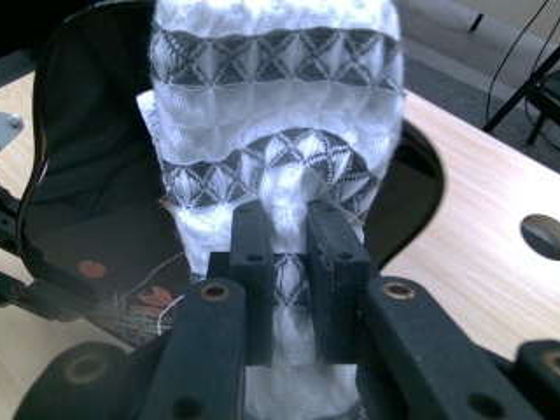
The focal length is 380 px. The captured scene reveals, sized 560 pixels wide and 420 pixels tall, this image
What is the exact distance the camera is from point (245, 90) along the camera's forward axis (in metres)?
0.093

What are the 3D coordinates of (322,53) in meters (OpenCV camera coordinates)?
(0.010, -0.037, 0.092)

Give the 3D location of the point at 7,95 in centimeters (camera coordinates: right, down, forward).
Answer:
(-31.5, -13.3, 41.3)

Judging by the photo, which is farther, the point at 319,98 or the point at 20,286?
the point at 20,286

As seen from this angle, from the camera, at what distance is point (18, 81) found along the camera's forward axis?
42.5 cm

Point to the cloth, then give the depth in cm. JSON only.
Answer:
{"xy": [277, 79], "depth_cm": 9.4}

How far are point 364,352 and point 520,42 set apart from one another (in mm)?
1868

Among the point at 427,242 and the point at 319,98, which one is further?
the point at 427,242

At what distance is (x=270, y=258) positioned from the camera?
0.273 ft

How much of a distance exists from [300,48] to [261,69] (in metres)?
0.010

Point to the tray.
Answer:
[90, 149]

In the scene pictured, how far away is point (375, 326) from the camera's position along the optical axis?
0.069 metres

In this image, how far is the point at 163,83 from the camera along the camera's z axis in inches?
3.53

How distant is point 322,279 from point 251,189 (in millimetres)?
33

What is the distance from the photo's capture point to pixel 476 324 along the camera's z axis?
12.78 inches

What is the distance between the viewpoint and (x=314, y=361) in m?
0.090

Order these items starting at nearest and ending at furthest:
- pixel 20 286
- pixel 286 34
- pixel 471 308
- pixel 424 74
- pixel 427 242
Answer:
pixel 286 34 < pixel 20 286 < pixel 471 308 < pixel 427 242 < pixel 424 74

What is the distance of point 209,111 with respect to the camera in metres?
0.094

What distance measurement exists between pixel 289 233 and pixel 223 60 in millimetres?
45
